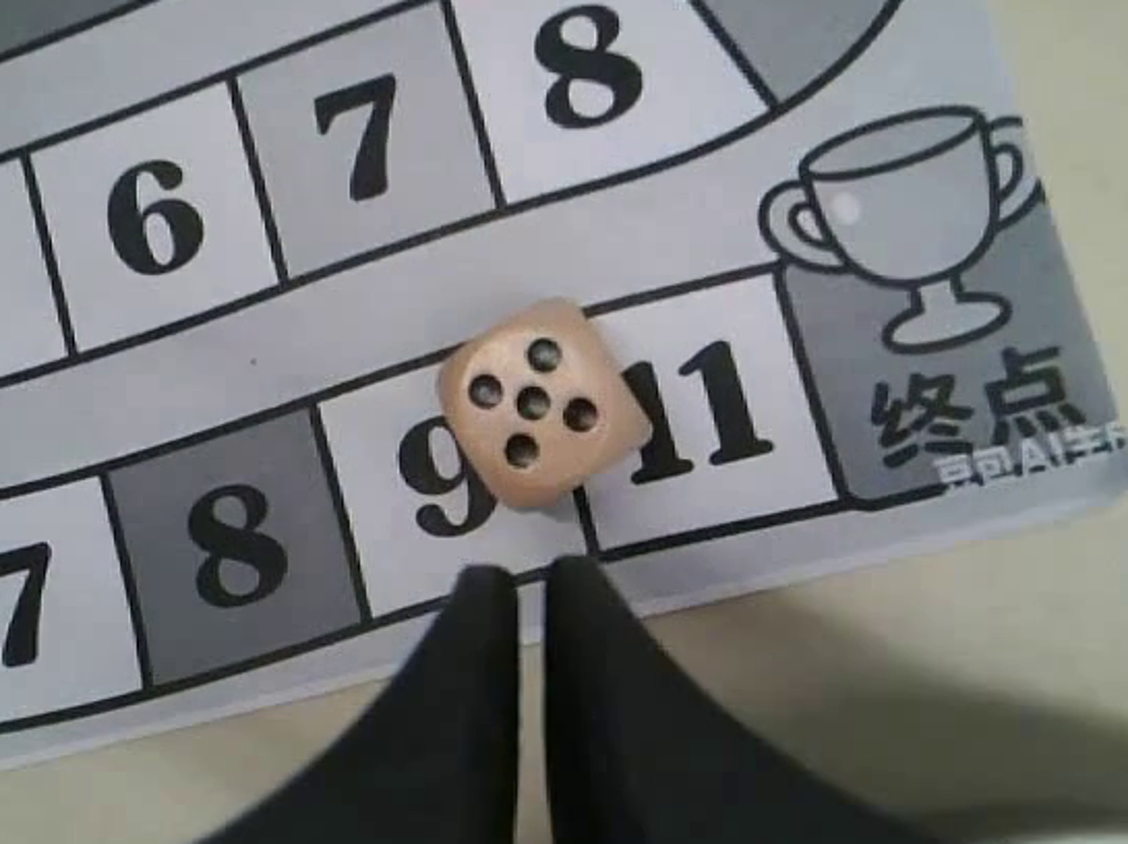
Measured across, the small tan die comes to 0.029 m.
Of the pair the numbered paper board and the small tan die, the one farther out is the numbered paper board.
